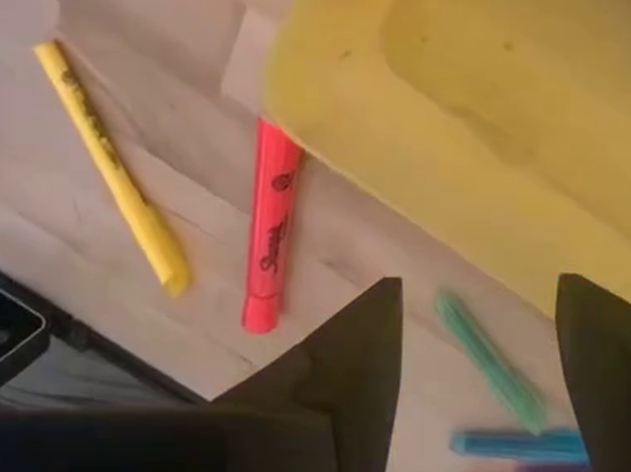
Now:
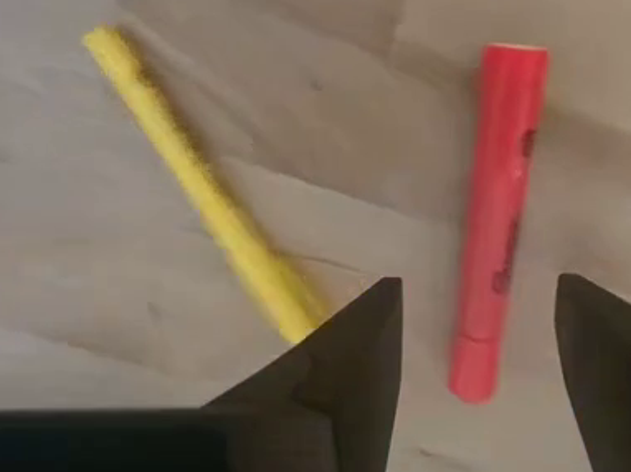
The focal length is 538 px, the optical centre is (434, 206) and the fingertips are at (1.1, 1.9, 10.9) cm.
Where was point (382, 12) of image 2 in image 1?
[213, 72]
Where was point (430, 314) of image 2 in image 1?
[243, 270]
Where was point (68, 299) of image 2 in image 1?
[31, 195]
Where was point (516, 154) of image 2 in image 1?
[271, 188]
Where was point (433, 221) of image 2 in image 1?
[241, 212]
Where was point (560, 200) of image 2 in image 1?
[329, 220]
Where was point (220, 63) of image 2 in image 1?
[115, 78]
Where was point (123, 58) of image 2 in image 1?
[55, 65]
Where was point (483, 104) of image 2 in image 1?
[258, 150]
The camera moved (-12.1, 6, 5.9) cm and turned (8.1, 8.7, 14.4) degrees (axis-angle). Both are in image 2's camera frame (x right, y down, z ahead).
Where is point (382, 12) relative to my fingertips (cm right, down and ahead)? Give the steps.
Match in image 1: (213, 72)
Lens distortion: small
Corrected for the turn = (213, 72) rotated by (-8.1, -8.7, -14.4) degrees = (97, 215)
Disparity in x = 97 − 382 = -285 px
Pixels from centre = 97 − 434 = -337 px
Depth = (focal length × move right − pixels from centre × move ahead) / disparity = (538 × (-12.1) − (-337) × 5.9) / (-285) = (-6509.8 − (-1988.3)) / (-285) = -4521.5 / (-285) = 15.9 cm
Right of the camera = (x − centre x) × depth / focal length = (382 − 434) × 15.9 / 538 = -1.5 cm
Down from the camera = (y − centre y) × depth / focal length = (12 − 206) × 15.9 / 538 = -5.7 cm
From the fingertips = (right, down, depth) − fingertips = (-1.5, -5.7, 15.9) − (1.1, 1.9, 10.9) = (-2.6, -7.6, 5.0) cm
Between the fingers? no
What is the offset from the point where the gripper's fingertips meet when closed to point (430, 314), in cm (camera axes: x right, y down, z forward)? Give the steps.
Match in image 1: (243, 270)
Lens distortion: small
Corrected for the turn = (243, 270) rotated by (-8.1, -8.7, -14.4) degrees = (172, 417)
Disparity in x = 172 − 430 = -258 px
Pixels from centre = 172 − 434 = -262 px
Depth = (focal length × move right − pixels from centre × move ahead) / disparity = (538 × (-12.1) − (-262) × 5.9) / (-258) = (-6509.8 − (-1545.8)) / (-258) = -4964 / (-258) = 19.2 cm
Right of the camera = (x − centre x) × depth / focal length = (430 − 434) × 19.2 / 538 = -0.1 cm
Down from the camera = (y − centre y) × depth / focal length = (314 − 206) × 19.2 / 538 = 3.9 cm
From the fingertips = (right, down, depth) − fingertips = (-0.1, 3.9, 19.2) − (1.1, 1.9, 10.9) = (-1.2, 2.0, 8.3) cm
Between the fingers? no
